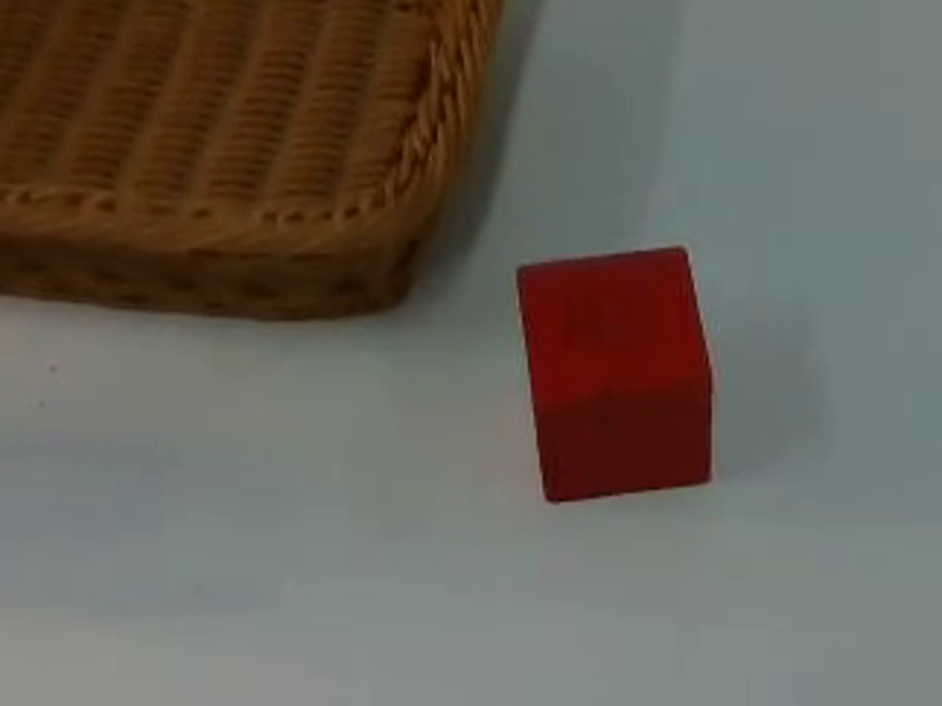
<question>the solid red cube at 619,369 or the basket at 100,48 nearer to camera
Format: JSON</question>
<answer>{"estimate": "solid red cube"}</answer>
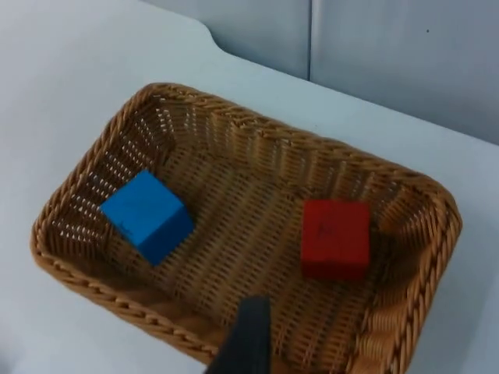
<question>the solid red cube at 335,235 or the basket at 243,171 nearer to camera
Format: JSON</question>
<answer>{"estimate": "solid red cube"}</answer>
